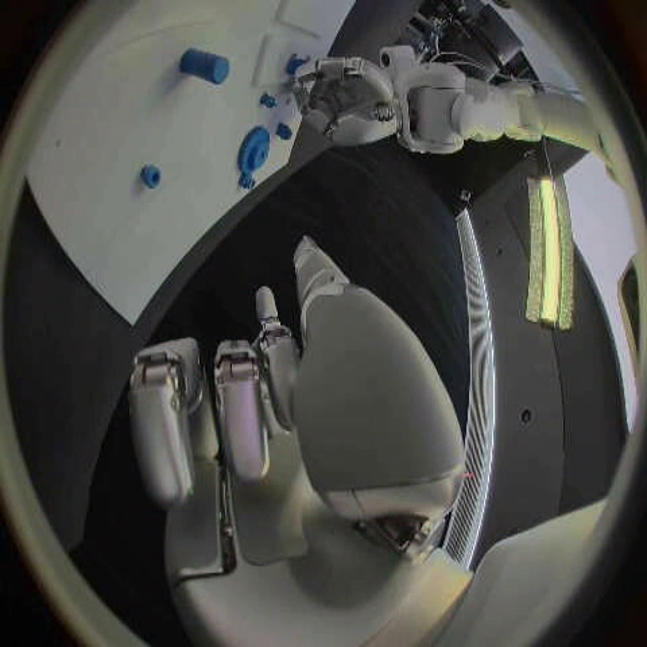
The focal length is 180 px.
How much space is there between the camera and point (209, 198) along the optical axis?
0.637ft

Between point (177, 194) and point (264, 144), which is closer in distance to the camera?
point (177, 194)

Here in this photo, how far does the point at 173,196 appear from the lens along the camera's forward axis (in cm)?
13.1

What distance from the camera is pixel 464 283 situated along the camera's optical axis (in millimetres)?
1476

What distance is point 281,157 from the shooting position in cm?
30.7

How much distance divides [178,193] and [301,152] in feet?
1.199

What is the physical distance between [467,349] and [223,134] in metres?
1.703

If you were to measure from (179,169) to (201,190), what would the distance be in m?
0.052

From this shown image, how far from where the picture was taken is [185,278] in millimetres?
247

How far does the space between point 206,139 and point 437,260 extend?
1652 millimetres

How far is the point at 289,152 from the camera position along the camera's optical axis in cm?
32.7

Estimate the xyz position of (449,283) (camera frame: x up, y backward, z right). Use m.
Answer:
(0.270, -1.301, 1.122)

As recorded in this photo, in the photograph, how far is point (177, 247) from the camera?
0.183 metres

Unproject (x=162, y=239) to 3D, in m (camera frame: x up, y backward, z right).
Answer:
(0.074, -0.148, -0.173)

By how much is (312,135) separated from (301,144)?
0.049 metres

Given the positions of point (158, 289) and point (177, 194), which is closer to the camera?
point (177, 194)

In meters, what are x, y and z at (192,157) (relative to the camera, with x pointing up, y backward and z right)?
(0.132, -0.124, -0.125)

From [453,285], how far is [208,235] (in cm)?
176.3

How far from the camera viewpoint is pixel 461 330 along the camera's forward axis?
1.197m

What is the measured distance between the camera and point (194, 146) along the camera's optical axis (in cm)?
11.8
